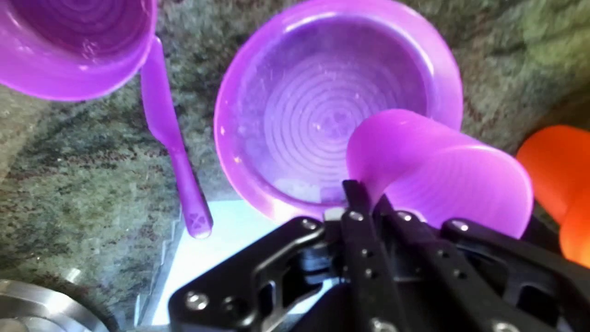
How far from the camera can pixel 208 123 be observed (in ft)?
0.868

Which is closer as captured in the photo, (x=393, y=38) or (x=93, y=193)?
(x=393, y=38)

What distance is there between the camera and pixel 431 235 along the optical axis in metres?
0.110

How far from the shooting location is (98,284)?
1.096ft

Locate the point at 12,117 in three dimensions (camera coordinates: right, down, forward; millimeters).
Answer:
(-211, -37, 250)

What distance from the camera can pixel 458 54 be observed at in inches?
9.99

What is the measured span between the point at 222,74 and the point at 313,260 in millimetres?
173

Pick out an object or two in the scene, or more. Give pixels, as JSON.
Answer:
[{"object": "cup", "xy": [438, 172]}]

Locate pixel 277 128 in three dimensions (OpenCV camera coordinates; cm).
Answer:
(-1.6, -3.1, 26.8)

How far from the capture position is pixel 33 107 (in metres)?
0.248

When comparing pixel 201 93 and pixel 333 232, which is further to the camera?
pixel 201 93

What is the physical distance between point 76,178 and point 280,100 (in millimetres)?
181

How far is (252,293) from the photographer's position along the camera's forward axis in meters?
0.089

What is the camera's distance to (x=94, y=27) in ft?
0.732

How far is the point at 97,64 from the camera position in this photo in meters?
0.231

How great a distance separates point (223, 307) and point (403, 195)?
158 millimetres

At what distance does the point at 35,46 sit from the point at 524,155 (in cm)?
37.5

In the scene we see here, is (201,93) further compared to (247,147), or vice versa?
(247,147)
